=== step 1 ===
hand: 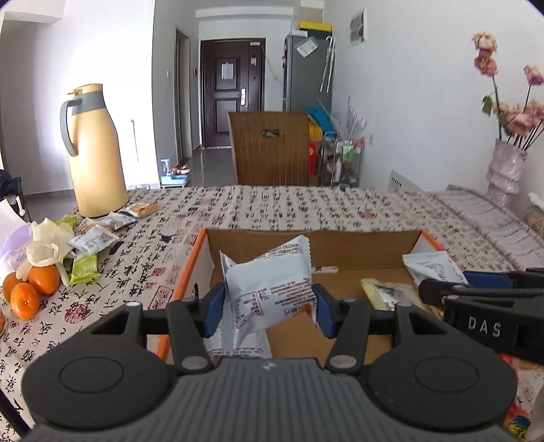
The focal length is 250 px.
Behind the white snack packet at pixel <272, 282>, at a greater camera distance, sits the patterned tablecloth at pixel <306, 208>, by 16.8 inches.
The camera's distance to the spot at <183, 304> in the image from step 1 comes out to 3.8 inches.
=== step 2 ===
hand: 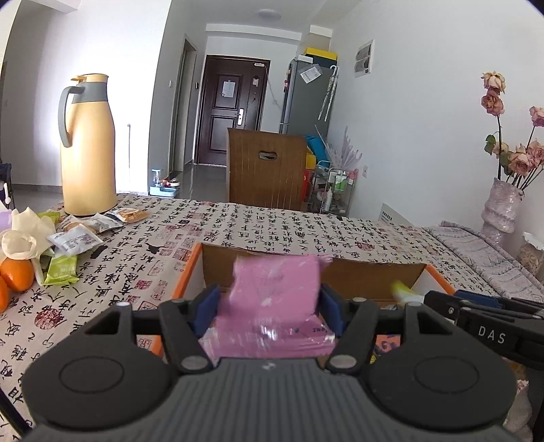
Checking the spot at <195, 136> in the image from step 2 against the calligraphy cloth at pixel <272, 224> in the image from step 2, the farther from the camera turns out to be the spot at <195, 136> in the image from step 2.
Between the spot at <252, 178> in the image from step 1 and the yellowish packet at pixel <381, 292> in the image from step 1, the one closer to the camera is the yellowish packet at pixel <381, 292> in the image from step 1.
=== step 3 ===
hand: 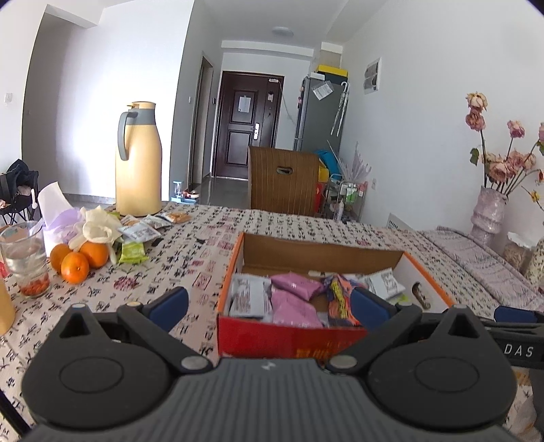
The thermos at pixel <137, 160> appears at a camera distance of 22.7 inches.
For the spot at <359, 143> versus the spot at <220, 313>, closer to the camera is the spot at <220, 313>.
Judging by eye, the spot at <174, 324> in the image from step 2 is 3.1 inches from the camera.
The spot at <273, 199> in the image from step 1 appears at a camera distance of 23.4 inches.
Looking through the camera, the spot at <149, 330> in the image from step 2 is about 3.4 inches away.
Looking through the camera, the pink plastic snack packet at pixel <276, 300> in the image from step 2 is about 5.3 inches away.
